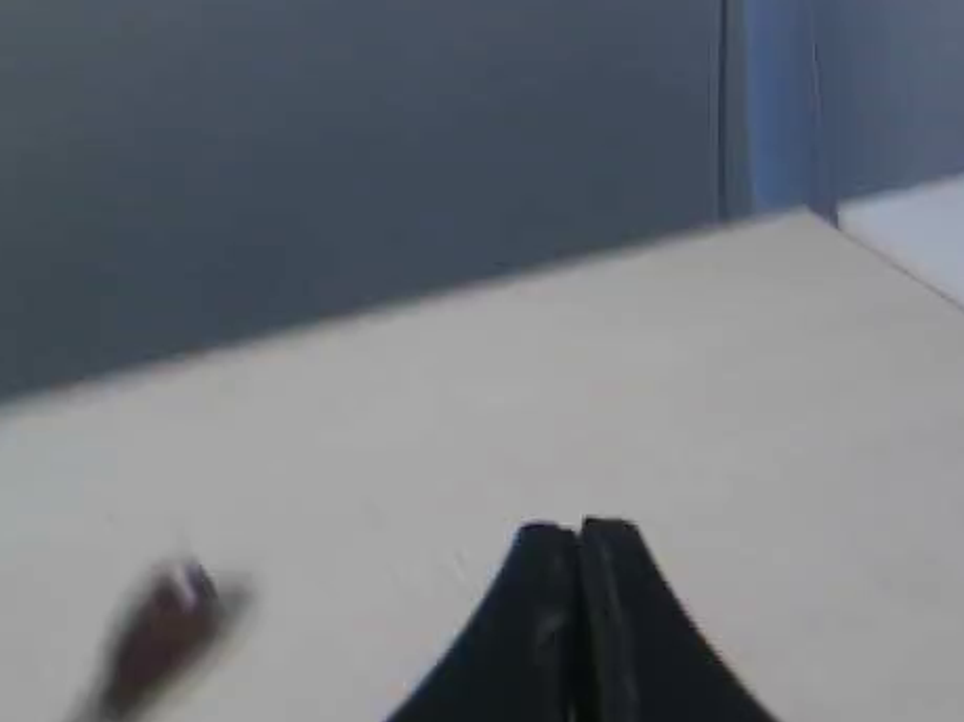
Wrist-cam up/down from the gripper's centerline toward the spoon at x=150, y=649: Down.
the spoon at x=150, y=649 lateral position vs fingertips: 0.183 m to the left.
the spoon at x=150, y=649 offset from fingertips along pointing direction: 0.272 m.
